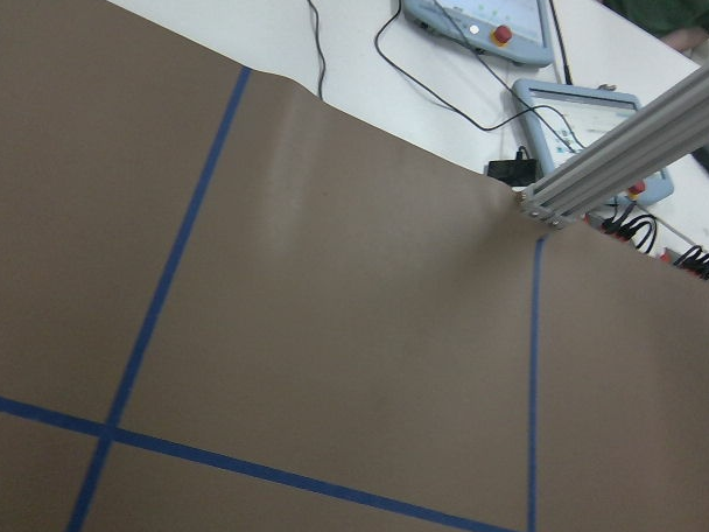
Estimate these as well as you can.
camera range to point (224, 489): 0.433 metres
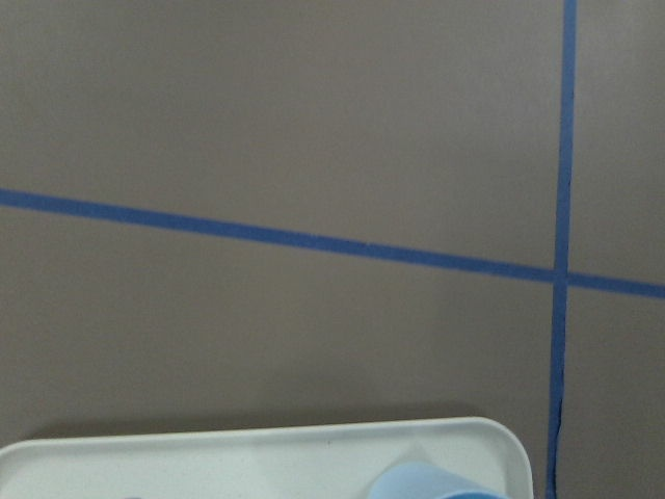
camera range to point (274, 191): 0.328 metres
